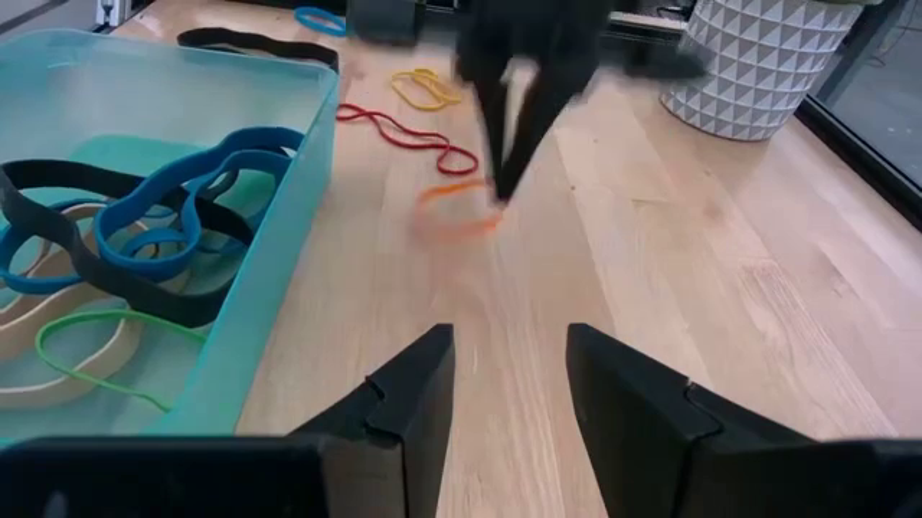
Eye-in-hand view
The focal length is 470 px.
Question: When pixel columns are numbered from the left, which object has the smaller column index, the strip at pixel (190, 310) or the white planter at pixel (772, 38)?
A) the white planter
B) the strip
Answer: B)

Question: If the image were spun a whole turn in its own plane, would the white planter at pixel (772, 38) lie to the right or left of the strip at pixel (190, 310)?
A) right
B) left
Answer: A)

